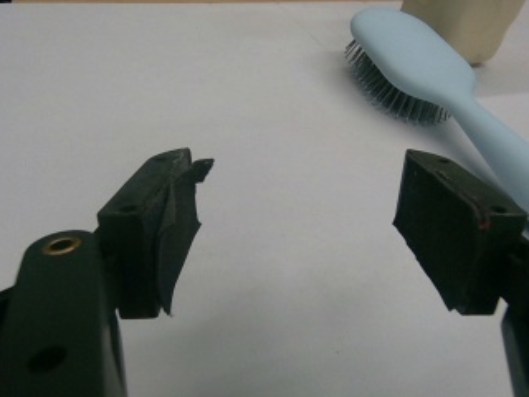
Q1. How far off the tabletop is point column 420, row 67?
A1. 3.6 cm

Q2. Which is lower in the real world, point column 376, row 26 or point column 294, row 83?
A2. Point column 294, row 83

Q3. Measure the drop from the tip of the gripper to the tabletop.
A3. 6.3 cm

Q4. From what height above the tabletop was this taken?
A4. 13.6 cm

